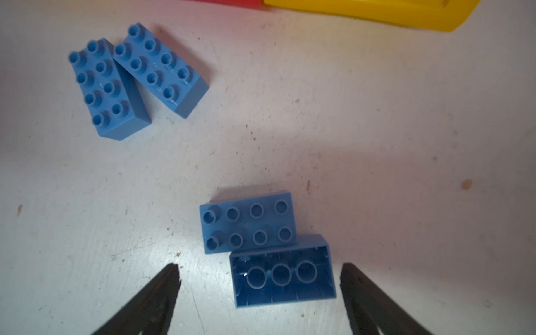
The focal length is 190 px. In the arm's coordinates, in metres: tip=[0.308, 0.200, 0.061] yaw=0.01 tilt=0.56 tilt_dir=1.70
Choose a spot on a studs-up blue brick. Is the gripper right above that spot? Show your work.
Studs-up blue brick: at (247, 222)
Where the gripper would land: (264, 254)
Offset right in the picture ≈ -0.012 m
Offset up in the picture ≈ 0.018 m
Picture right, in the arm's axes = (cos(yaw), sin(yaw)) = (cos(0.01), sin(0.01)) = (1.000, 0.010)
Picture up, in the arm's axes = (-sin(yaw), cos(yaw)) = (-0.010, 1.000)
Move = offset right * picture right + offset up * picture up = -0.012 * (1.000, 0.010) + 0.018 * (-0.010, 1.000) = (-0.012, 0.018) m
Goal = tip + move = (0.308, 0.200) + (-0.012, 0.018) = (0.296, 0.218) m
Distance to move = sqrt((-0.012)^2 + 0.018^2) = 0.022 m
Lined up (within 0.02 m)? 0.022 >= 0.02, so no
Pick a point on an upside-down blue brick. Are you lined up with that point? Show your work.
Upside-down blue brick: at (282, 275)
Where the gripper would land: (264, 254)
Offset right in the picture ≈ 0.012 m
Offset up in the picture ≈ -0.013 m
Picture right, in the arm's axes = (cos(yaw), sin(yaw)) = (cos(0.01), sin(0.01)) = (1.000, 0.010)
Picture up, in the arm's axes = (-sin(yaw), cos(yaw)) = (-0.010, 1.000)
Move = offset right * picture right + offset up * picture up = 0.012 * (1.000, 0.010) + (-0.013) * (-0.010, 1.000) = (0.012, -0.013) m
Goal = tip + move = (0.308, 0.200) + (0.012, -0.013) = (0.320, 0.187) m
Distance to move = sqrt(0.012^2 + (-0.013)^2) = 0.018 m
Lined up (within 0.02 m)? 0.018 < 0.02, so yes
